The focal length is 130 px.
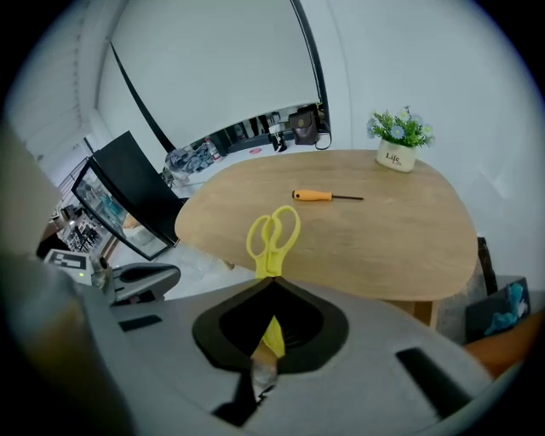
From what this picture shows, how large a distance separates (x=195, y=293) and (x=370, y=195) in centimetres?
104.2

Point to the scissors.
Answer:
(273,236)

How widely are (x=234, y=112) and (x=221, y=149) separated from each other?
0.391 m

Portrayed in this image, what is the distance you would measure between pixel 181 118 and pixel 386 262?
1.595 m

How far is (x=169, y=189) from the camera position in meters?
0.991

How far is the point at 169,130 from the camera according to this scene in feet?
3.431

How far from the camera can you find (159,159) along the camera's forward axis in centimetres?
127.2

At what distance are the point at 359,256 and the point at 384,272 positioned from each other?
48mm

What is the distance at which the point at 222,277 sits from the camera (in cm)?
73.2

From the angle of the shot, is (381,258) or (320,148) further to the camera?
(320,148)

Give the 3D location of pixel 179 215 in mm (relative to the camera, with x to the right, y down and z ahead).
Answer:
(-406, 5, 473)

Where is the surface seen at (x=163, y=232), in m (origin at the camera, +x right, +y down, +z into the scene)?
(-1.019, 0.166, 0.950)

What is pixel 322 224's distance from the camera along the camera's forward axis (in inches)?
10.01

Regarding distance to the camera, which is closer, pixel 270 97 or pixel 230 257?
pixel 230 257

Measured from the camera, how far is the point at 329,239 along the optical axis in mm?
227

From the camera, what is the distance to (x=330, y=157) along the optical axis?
1.371ft

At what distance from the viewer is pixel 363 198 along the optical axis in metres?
0.260

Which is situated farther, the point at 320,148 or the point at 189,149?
the point at 189,149
